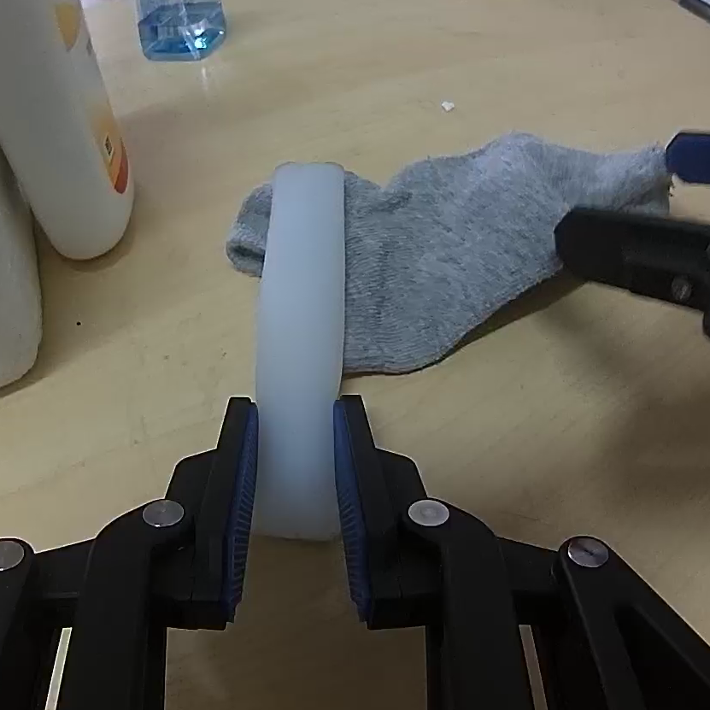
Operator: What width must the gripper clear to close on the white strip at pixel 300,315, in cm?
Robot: Close to 2.2 centimeters.
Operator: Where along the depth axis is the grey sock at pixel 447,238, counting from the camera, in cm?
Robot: 15.4 centimeters, roughly.
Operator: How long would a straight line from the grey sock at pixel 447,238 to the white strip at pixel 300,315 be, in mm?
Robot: The distance is about 53 millimeters.
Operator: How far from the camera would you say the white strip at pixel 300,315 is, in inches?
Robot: Roughly 5.4 inches from the viewpoint.
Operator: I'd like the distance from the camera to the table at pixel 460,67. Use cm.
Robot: It's 24.3 centimeters away.
